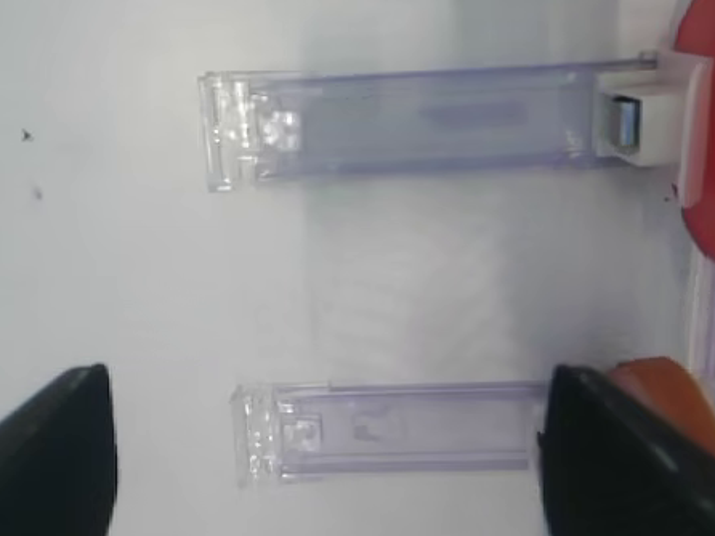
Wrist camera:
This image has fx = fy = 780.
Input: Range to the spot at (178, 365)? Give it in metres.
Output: About 0.291 metres
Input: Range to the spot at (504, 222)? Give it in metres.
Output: About 0.274 metres
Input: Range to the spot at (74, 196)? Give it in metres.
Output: About 0.270 metres
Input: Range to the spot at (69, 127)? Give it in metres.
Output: About 0.261 metres
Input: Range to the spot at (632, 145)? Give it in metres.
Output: About 0.228 metres
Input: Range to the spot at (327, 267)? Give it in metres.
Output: About 0.279 metres
